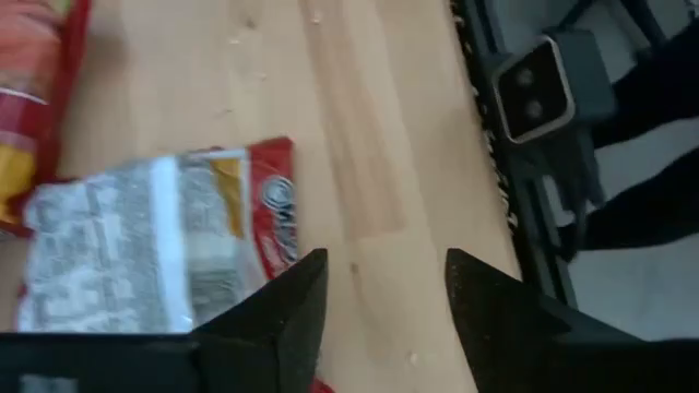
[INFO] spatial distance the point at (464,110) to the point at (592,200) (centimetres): 8.6
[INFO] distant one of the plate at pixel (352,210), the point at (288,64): Plate not found
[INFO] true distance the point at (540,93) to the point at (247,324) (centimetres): 17.9
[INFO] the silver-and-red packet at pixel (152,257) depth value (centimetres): 13.9
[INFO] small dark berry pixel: Small dark berry not found
